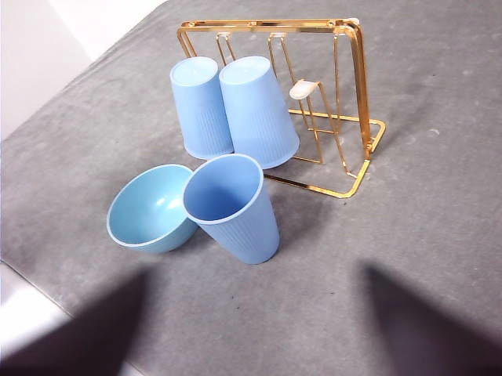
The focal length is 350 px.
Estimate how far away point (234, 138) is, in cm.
40.9
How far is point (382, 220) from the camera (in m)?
0.375
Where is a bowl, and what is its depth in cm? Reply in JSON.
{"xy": [147, 221], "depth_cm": 46.2}
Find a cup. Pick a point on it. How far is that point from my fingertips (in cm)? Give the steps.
Where the fingertips would meet: at (260, 271), depth ≈ 12.3 cm
Cup: at (225, 195), depth ≈ 37.1 cm
Forward = object depth - fingertip depth = 37.1 - 12.3 = 24.8 cm
Right of the fingertips ≈ -3.4 cm
Down from the fingertips ≈ -2.1 cm
Distance = √(forward² + right² + down²) = √(24.8² + (-3.4)² + (-2.1)²) = 25.1 cm
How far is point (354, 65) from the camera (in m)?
0.337
